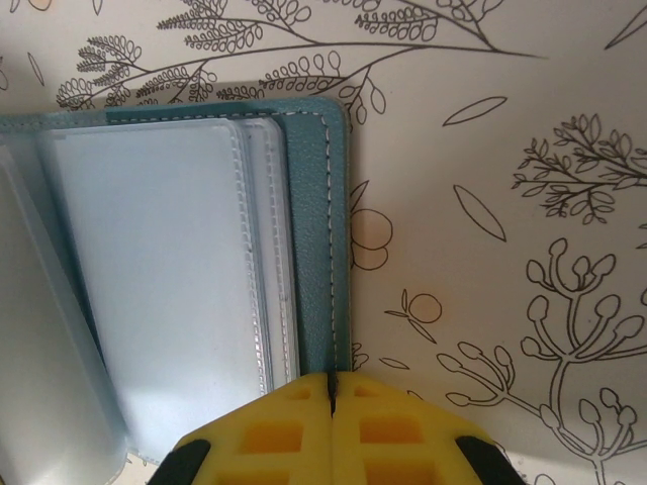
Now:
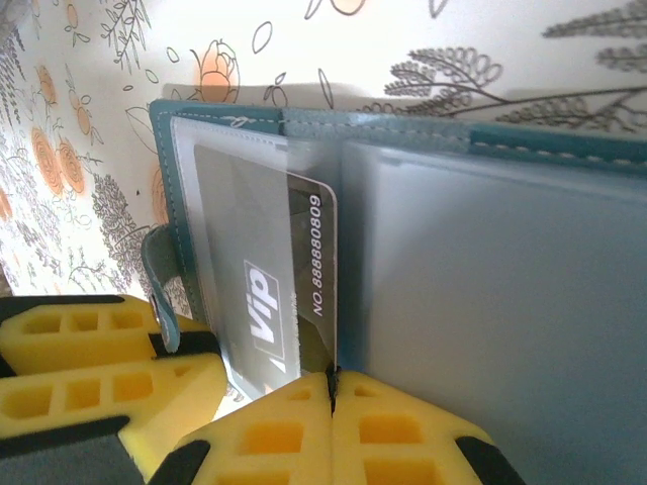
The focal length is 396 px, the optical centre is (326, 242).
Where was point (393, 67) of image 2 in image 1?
[79, 50]
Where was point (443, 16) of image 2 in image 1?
[102, 14]
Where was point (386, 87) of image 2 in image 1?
[78, 66]
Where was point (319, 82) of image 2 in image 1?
[30, 64]
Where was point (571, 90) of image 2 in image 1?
[178, 62]
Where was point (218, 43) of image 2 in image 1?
out of view
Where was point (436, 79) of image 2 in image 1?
[106, 58]
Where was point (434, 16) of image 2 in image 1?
[97, 14]
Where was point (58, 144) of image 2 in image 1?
out of view
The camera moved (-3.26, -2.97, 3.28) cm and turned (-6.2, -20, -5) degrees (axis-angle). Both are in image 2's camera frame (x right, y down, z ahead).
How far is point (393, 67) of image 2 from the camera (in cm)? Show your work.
In image 1: (79, 50)
Lens distortion: small
Corrected for the turn = (79, 50) rotated by (6.2, 20, 5) degrees = (251, 10)
Parallax in x = 251 - 393 = -142 px
Pixels from centre = 251 - 326 = -75 px
Depth = (focal length * move right - pixels from centre * move ahead) / parallax = (396 * (-3.26) - (-75) * 3.28) / (-142) = (-1290.96 - (-246)) / (-142) = -1044.96 / (-142) = 7.4 cm
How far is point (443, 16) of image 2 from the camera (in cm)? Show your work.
In image 1: (102, 14)
Lens distortion: small
Corrected for the turn = (102, 14) rotated by (6.2, 20, 5) degrees = (271, -28)
Parallax in x = 271 - 443 = -172 px
Pixels from centre = 271 - 326 = -55 px
Depth = (focal length * move right - pixels from centre * move ahead) / parallax = (396 * (-3.26) - (-55) * 3.28) / (-172) = (-1290.96 - (-180.4)) / (-172) = -1110.56 / (-172) = 6.5 cm
